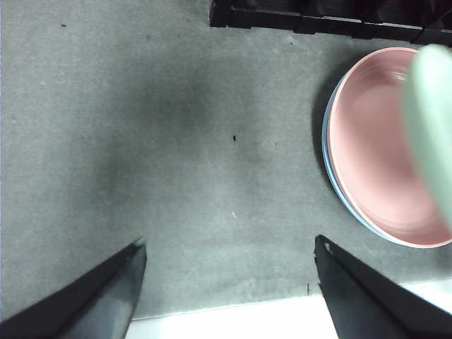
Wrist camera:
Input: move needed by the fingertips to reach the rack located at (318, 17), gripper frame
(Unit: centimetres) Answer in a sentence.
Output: Head 8.6cm to the right, 10.1cm up and 25.2cm forward.
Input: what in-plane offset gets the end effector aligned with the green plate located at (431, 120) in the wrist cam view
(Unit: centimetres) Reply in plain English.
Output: 14.3cm to the right and 2.3cm up in the end effector's frame.
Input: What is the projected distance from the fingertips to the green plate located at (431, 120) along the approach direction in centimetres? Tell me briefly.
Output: Around 12.4cm forward.
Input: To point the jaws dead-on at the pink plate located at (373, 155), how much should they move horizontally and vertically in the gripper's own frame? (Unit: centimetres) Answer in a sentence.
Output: The in-plane displacement from the gripper axis to the pink plate located at (373, 155) amounts to 14.7cm to the right and 3.2cm down.
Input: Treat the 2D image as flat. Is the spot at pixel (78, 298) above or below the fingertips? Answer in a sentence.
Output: In the 2D image, the spot at pixel (78, 298) is below the fingertips.
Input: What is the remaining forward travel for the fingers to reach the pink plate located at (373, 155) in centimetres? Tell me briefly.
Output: 21.4cm from the fingertips.
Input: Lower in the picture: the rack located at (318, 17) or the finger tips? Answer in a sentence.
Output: The finger tips are lower in the picture.
